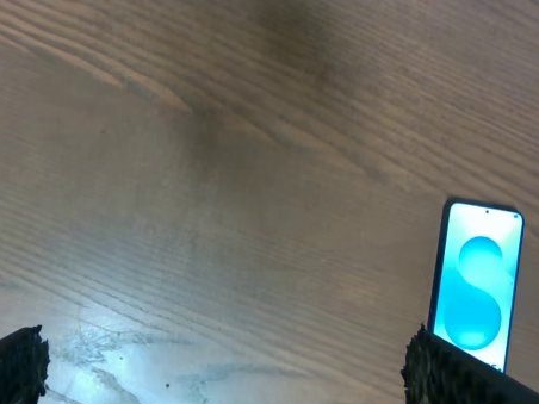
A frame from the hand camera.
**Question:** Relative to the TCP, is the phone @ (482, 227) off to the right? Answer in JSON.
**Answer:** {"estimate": true}

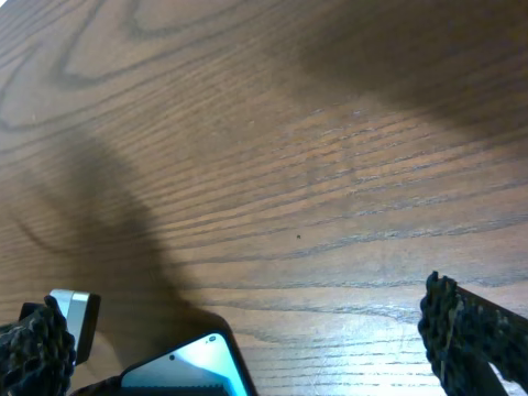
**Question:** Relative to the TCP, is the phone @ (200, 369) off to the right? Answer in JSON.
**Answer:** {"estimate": false}

